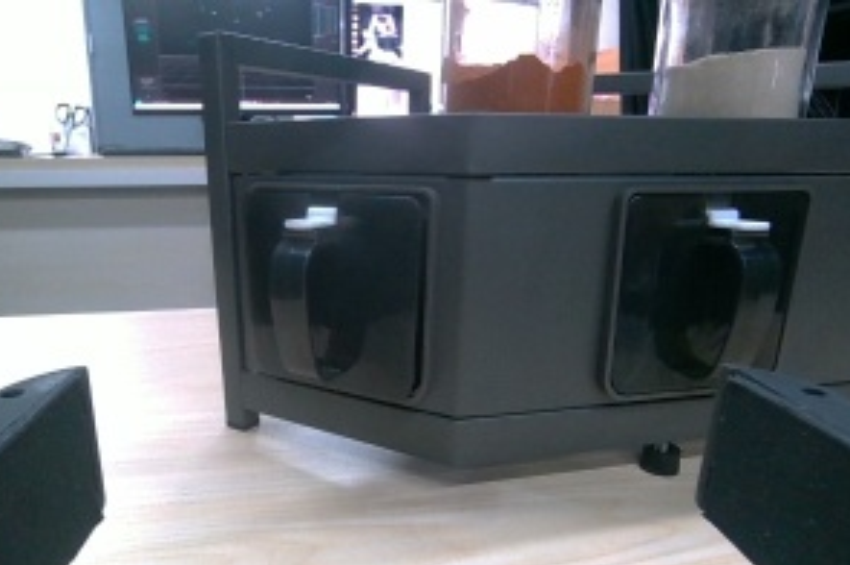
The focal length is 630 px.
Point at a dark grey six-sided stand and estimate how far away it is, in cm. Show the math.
Pixel: (531, 304)
Edge pixels: (523, 460), (564, 117)
Apparent size = sqrt((564 - 523)^2 + (460 - 117)^2) = 345 px
Real size: about 12.5 cm
Depth = focal length * real size / apparent size = 630 * 12.5 / 345 = 22.8 cm
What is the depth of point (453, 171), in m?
0.206
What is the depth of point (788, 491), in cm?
8.1
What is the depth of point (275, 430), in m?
0.303
